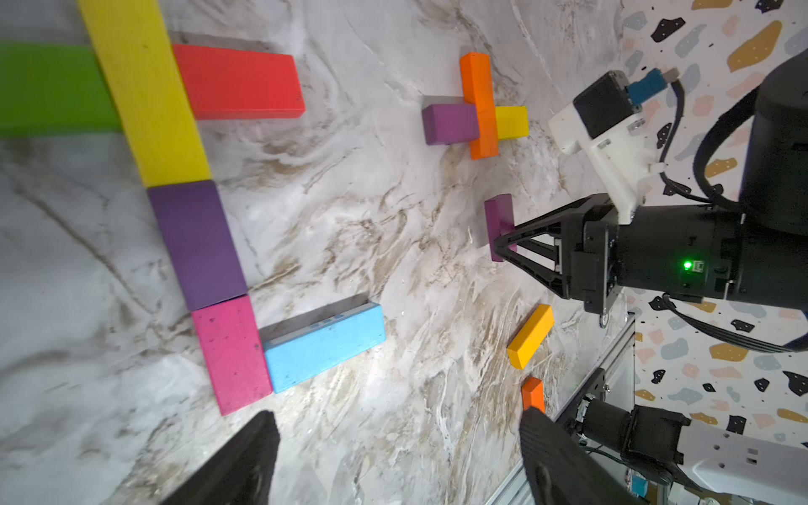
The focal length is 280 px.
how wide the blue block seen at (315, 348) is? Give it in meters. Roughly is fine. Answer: 0.03 m
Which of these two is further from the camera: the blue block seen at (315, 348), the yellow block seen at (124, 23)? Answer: the blue block
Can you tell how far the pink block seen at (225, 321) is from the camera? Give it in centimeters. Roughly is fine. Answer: 16 cm
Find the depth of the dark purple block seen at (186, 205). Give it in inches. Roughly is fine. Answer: 6 in
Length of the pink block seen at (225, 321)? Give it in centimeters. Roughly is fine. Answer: 6 cm
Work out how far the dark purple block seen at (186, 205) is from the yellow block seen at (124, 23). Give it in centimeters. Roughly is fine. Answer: 8 cm
